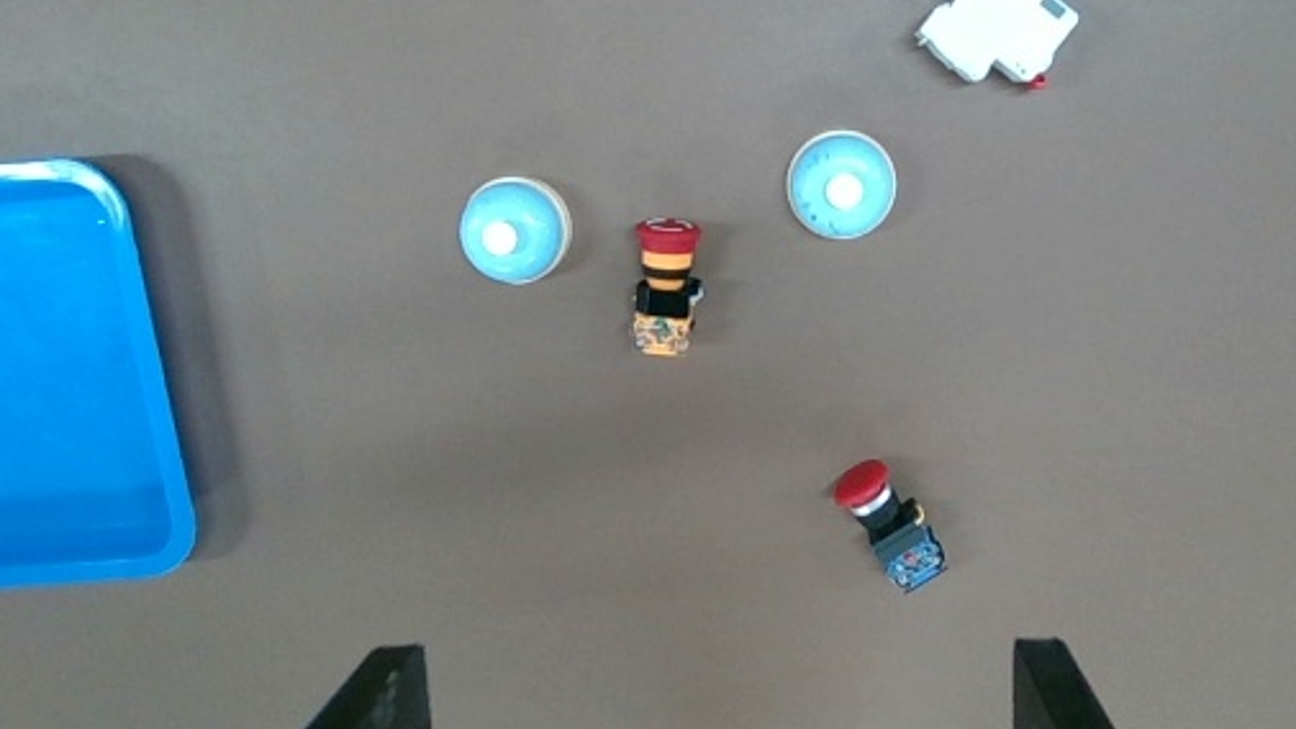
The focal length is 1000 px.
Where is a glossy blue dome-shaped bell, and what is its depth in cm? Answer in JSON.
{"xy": [514, 219], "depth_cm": 56.5}
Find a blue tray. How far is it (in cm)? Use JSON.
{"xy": [70, 450], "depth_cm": 63.6}
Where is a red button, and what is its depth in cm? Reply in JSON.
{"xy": [863, 481], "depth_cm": 61.0}
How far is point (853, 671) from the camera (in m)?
0.66
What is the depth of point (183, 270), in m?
0.61
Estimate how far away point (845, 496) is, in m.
0.61
